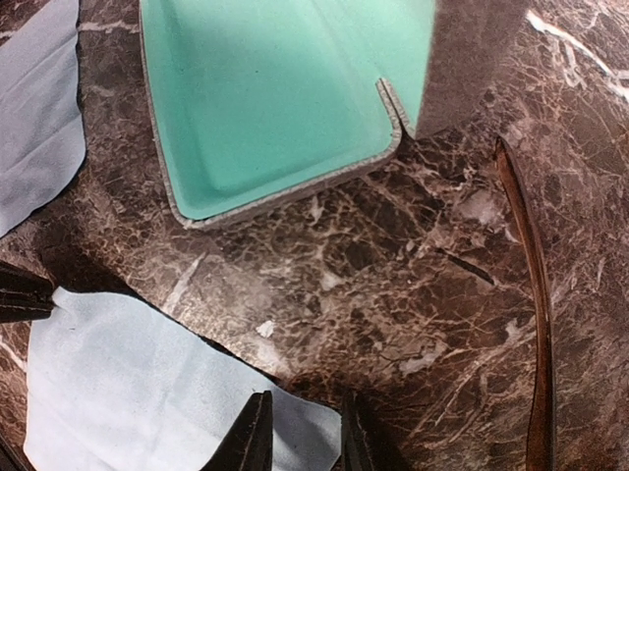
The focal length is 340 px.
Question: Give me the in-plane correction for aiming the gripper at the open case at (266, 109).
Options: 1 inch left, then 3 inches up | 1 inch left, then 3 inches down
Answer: 1 inch left, then 3 inches up

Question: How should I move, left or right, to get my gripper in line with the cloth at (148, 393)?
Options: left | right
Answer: left

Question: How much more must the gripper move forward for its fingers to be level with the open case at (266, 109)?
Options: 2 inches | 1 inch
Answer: 2 inches

